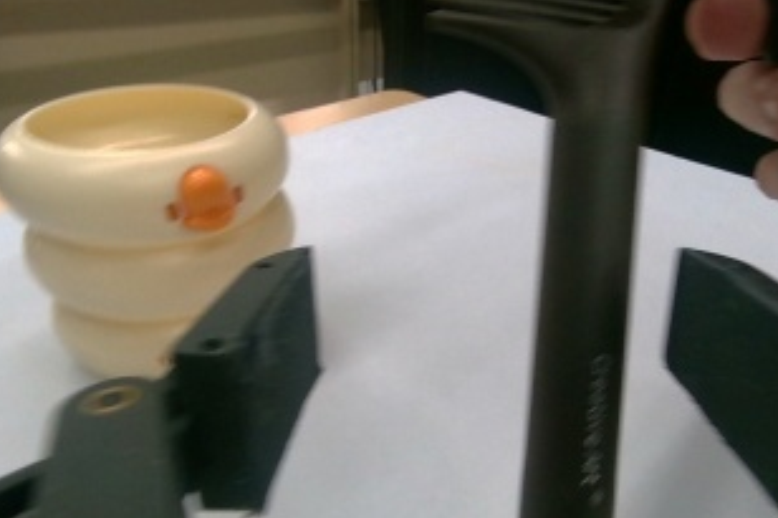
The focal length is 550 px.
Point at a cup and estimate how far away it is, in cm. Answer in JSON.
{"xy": [137, 170], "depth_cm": 17.6}
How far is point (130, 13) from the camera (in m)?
1.301
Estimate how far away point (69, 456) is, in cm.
6.1
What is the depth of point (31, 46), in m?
1.200
